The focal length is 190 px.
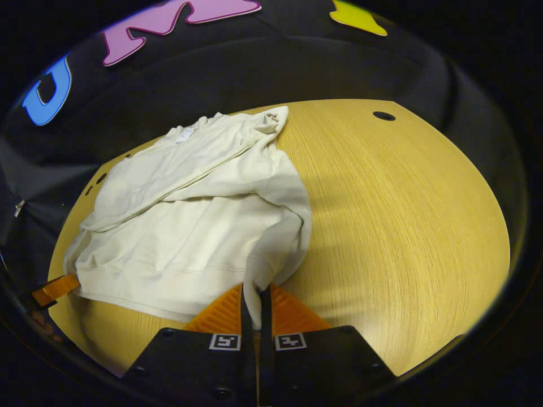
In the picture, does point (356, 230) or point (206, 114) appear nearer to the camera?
point (356, 230)

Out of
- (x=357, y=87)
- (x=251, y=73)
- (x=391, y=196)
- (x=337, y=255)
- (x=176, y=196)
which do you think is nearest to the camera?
(x=337, y=255)

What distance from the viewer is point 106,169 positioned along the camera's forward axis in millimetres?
442

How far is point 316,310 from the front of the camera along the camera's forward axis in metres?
0.125

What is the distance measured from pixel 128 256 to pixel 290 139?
0.318 m

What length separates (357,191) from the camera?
0.200 m

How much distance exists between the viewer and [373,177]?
210 millimetres

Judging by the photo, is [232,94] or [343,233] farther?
[232,94]

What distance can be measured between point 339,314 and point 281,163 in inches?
8.27

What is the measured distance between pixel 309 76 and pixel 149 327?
1.961 feet

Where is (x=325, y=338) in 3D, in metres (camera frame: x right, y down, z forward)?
(0.026, 0.067, 0.057)

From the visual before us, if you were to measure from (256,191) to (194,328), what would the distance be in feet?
0.548

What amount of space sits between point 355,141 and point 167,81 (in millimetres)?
433

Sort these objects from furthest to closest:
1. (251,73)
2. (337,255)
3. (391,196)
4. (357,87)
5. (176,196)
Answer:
(357,87), (251,73), (176,196), (391,196), (337,255)

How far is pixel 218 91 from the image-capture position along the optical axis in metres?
0.356

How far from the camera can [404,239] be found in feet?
0.488

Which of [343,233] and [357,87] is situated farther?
[357,87]

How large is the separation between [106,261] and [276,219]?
0.255 m

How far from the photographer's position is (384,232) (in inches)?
6.28

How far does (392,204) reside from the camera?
179 mm

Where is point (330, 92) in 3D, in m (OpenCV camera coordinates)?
(0.170, -0.341, 0.392)

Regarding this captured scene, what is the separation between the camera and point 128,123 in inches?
14.10

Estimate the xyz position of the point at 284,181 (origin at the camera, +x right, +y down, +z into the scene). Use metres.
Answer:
(0.016, -0.030, 0.212)
